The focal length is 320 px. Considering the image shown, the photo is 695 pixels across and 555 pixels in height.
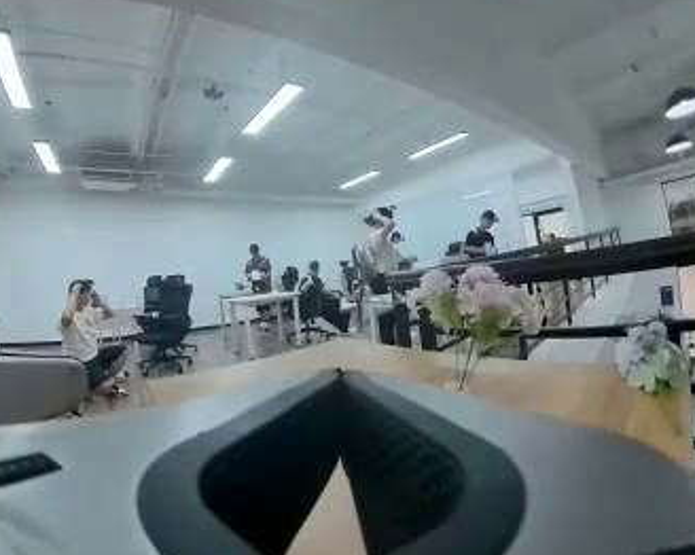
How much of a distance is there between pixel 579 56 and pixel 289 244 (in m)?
5.742

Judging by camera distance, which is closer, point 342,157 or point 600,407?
point 600,407

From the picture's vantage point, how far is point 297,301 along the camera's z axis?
4.466 m

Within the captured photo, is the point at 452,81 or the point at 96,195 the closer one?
the point at 452,81

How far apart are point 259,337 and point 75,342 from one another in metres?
2.955

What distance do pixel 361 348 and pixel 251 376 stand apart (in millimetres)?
442

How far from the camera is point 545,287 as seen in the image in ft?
9.822

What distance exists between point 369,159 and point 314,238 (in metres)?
1.816

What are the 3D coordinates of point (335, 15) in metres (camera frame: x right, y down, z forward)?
(-0.052, -1.122, 1.092)

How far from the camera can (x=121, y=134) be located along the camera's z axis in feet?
13.214

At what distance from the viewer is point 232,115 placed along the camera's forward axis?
4.199 meters

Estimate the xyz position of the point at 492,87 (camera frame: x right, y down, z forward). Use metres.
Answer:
(1.117, -1.390, 2.006)

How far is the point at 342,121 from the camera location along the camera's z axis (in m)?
4.876

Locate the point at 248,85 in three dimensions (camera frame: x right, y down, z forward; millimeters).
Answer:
(-1288, -2413, 3506)

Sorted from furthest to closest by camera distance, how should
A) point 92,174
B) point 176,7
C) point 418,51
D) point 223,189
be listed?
point 223,189, point 92,174, point 418,51, point 176,7

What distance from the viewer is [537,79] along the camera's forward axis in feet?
8.928

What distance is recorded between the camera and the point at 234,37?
2.569 m

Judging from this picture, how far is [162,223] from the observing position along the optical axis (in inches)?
208.65

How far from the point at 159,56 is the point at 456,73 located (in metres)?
2.940

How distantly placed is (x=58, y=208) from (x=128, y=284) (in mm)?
1822

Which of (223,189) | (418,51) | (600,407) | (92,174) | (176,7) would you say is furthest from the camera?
(223,189)

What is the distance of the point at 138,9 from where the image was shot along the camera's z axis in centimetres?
182.1
